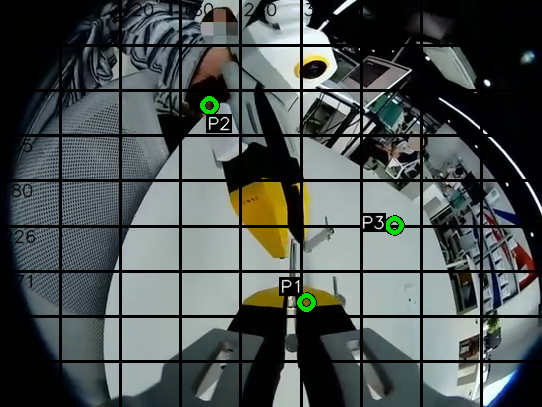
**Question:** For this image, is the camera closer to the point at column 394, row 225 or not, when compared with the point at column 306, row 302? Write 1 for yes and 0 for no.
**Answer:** 0

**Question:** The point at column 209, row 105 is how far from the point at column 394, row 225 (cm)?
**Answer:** 57.3cm.

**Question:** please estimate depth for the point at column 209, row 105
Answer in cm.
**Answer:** 10.3cm.

